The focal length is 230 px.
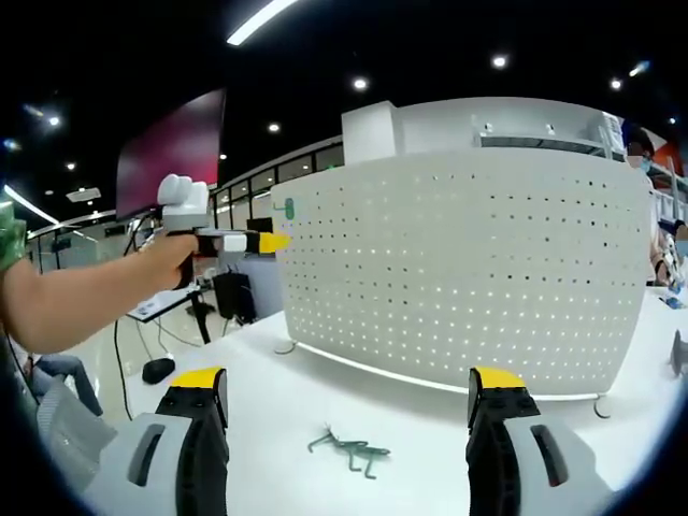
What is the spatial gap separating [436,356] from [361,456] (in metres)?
0.192

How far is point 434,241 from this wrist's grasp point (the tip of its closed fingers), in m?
0.216

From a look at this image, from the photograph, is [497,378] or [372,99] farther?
[372,99]

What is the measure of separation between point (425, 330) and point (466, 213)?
0.183 m

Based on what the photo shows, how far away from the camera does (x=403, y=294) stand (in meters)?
0.335

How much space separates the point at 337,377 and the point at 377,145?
2.677 m

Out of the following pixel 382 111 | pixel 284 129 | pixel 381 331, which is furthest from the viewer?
pixel 284 129

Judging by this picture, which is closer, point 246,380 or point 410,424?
point 410,424

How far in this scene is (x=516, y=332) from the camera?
0.800 feet

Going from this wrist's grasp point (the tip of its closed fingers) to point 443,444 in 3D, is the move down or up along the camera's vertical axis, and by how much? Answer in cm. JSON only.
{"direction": "down", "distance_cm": 18.0}

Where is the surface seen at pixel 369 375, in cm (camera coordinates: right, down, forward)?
(3.9, 20.6, 39.0)

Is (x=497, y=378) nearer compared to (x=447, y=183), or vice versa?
(x=497, y=378)

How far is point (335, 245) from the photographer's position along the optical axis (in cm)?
38.8

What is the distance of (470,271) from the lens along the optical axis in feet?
0.892

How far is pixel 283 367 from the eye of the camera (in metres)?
0.426

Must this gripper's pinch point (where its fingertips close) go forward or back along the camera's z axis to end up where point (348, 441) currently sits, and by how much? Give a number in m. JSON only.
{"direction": "forward", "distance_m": 0.106}

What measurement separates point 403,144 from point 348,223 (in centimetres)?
271.4

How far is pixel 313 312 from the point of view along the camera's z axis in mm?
456

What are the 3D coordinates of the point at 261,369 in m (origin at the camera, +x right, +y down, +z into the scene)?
(-0.181, 0.216, 0.416)

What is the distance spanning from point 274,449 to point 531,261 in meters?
0.420

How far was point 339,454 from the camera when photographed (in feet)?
0.718

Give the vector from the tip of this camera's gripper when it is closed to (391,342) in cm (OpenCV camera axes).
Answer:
(6.3, 7.4, 23.7)

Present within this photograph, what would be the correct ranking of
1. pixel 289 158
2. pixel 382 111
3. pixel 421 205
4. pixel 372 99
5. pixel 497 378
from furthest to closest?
pixel 289 158
pixel 372 99
pixel 382 111
pixel 421 205
pixel 497 378

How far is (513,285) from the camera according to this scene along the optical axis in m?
0.240

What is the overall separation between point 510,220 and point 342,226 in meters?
0.257

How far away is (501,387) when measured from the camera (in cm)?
7.1

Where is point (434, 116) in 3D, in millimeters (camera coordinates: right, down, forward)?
(1077, -1859, 2228)
